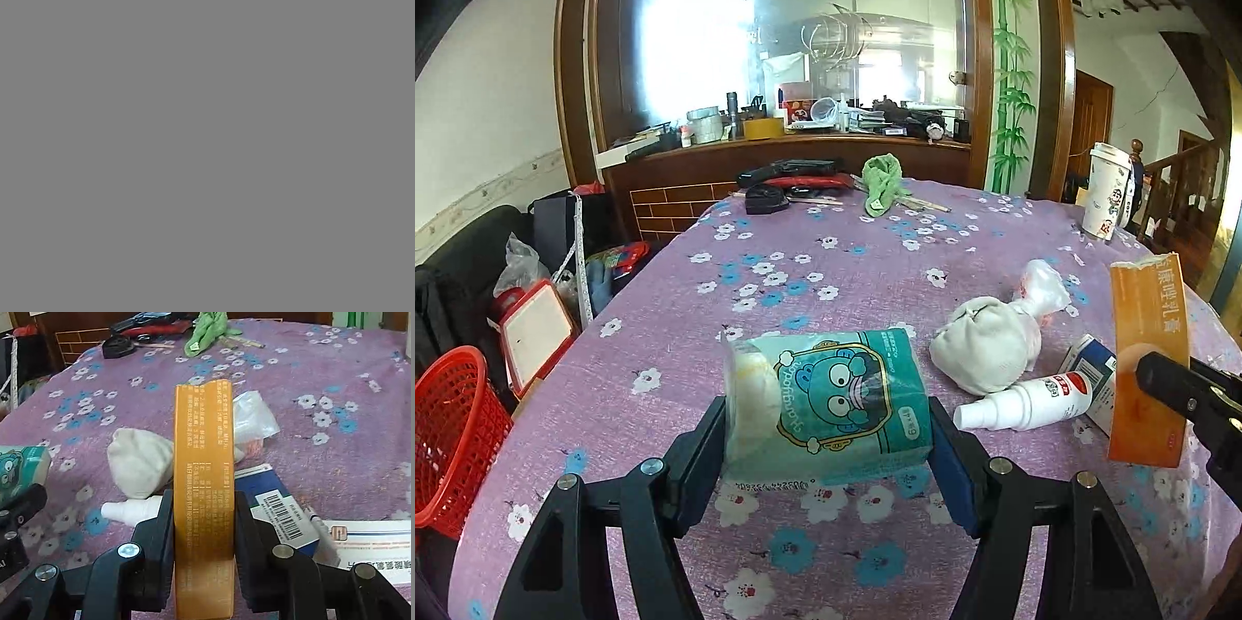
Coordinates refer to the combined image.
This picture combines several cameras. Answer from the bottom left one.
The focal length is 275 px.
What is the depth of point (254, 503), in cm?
17.1
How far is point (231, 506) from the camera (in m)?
0.10
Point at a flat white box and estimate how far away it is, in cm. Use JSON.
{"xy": [385, 543], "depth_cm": 14.4}
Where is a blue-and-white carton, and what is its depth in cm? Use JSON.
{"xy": [278, 512], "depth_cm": 16.3}
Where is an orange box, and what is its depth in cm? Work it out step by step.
Pixel: (204, 498)
Opposite edges: (173, 501), (234, 500)
Apparent size = √((234 − 173)² + (501 − 500)²) = 61 px
Real size ≈ 2.3 cm
Distance = focal length × real size ÷ apparent size = 275 × 2.3 ÷ 61 = 10.4 cm
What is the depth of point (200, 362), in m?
0.46
